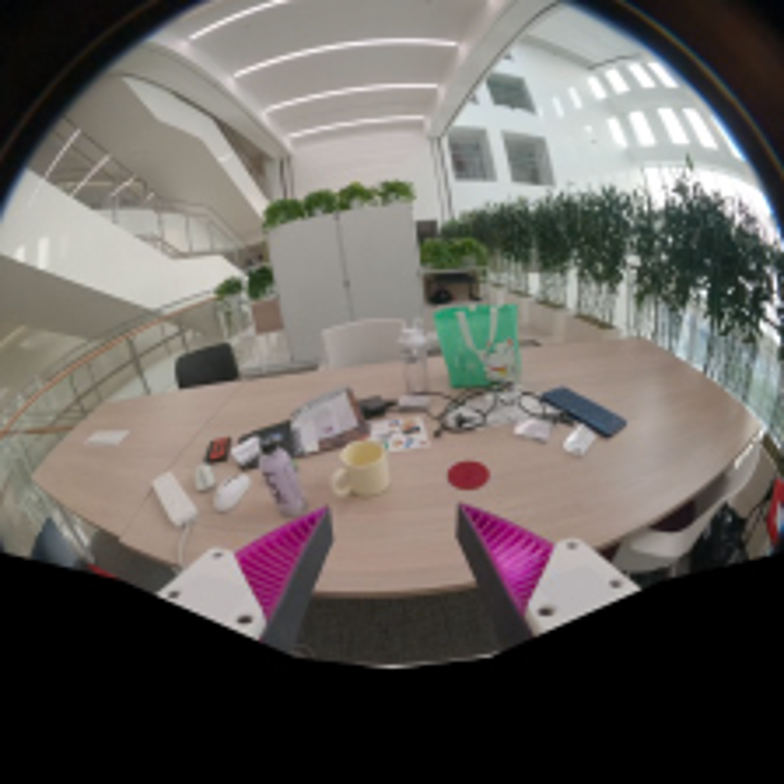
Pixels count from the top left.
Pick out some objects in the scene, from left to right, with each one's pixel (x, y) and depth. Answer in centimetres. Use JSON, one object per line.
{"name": "white power strip", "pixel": [176, 505], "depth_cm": 55.4}
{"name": "black chair", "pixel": [215, 365], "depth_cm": 166.6}
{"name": "white computer mouse", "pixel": [229, 491], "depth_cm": 60.0}
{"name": "purple bottle", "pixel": [278, 470], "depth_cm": 52.3}
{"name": "yellow mug", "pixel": [365, 467], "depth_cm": 58.1}
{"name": "white chair", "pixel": [369, 341], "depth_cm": 140.6}
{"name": "sticker sheet", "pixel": [404, 432], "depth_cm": 82.1}
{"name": "clear plastic bottle", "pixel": [414, 341], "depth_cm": 91.8}
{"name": "red round coaster", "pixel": [463, 474], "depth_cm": 63.8}
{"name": "green tote bag", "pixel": [477, 344], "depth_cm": 93.7}
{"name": "black cable", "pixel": [498, 390], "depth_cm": 93.7}

